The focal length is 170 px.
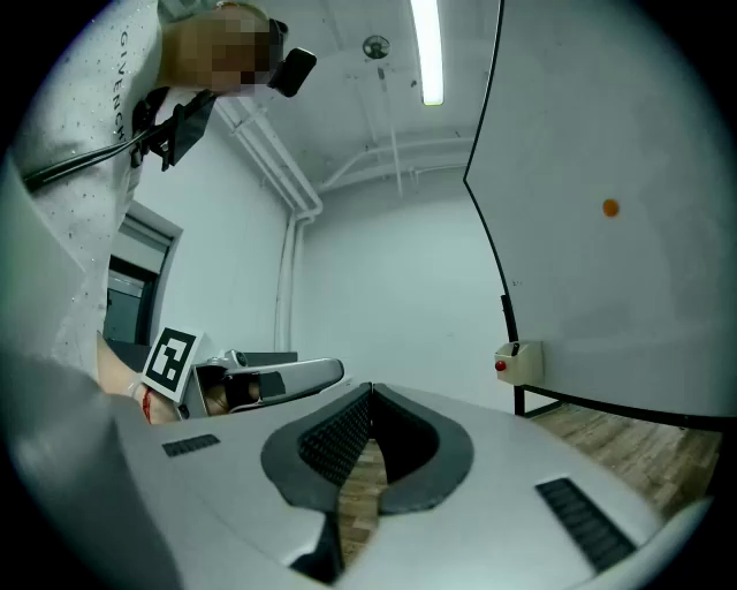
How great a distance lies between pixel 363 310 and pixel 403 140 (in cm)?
232.5

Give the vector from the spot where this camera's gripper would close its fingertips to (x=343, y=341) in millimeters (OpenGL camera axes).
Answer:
(-286, -488, -1865)

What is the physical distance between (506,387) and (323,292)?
2392mm

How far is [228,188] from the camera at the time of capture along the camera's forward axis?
4.165ft

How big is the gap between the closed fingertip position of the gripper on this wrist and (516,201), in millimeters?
662

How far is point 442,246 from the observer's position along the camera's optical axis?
1.968 m

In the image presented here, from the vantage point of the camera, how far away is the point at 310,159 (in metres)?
2.077

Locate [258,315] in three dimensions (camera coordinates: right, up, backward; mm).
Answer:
(-1092, -199, -1550)

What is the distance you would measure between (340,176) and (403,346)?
243.3 centimetres

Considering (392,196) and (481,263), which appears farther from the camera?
(392,196)

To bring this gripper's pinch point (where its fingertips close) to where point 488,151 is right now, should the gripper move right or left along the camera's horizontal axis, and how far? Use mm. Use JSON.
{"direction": "right", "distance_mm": 453}

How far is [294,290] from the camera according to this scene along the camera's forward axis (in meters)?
2.033

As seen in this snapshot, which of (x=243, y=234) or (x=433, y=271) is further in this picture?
(x=433, y=271)

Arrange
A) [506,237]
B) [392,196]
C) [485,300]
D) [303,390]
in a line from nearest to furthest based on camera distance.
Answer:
1. [303,390]
2. [506,237]
3. [485,300]
4. [392,196]

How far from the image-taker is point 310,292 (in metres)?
2.223

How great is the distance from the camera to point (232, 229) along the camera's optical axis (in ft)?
4.380

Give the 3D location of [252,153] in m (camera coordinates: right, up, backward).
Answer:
(-1.228, 1.494, -1.333)

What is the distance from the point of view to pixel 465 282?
180.2cm

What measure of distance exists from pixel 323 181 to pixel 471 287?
2343mm

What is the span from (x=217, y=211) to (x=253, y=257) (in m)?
0.572

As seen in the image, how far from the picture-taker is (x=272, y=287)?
1.789m

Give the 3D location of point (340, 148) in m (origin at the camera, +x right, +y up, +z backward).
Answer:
(-0.399, 2.044, -1.985)

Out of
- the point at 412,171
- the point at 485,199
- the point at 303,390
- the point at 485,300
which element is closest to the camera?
the point at 303,390

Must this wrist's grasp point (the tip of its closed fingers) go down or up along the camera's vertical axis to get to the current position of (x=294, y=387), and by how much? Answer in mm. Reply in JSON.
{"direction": "down", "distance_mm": 33}

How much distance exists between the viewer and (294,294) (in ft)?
6.634

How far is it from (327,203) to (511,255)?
2.717 metres
